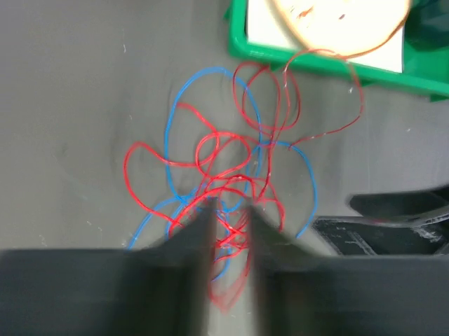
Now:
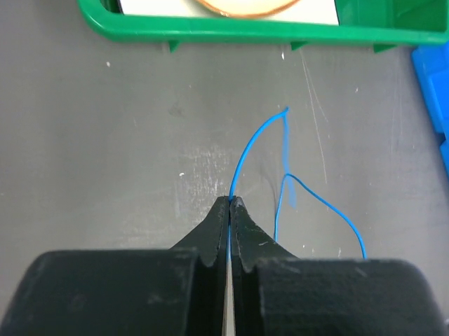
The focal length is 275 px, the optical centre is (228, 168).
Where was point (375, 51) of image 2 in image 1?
[431, 100]
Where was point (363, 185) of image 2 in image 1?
hidden
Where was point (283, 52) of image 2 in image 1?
[352, 87]
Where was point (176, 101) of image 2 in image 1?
[266, 107]
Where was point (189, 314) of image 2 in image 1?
on the gripper
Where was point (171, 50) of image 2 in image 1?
[271, 71]
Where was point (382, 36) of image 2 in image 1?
[437, 87]
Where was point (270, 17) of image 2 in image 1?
[350, 59]
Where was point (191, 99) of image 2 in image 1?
[276, 107]
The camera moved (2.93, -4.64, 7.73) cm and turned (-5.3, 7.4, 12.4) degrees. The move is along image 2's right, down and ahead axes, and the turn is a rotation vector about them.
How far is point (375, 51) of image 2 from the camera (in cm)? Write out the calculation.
In image 1: (431, 100)
Lens distortion: small
Corrected for the turn = (431, 100) rotated by (5.3, -7.4, -12.4) degrees = (366, 42)
Disparity in x = 366 - 375 = -9 px, too small to triangulate
Depth by eye ~ 32.4 cm
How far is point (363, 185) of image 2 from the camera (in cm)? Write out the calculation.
In image 1: hidden, so can't triangulate
Depth by eye ~ 35.1 cm
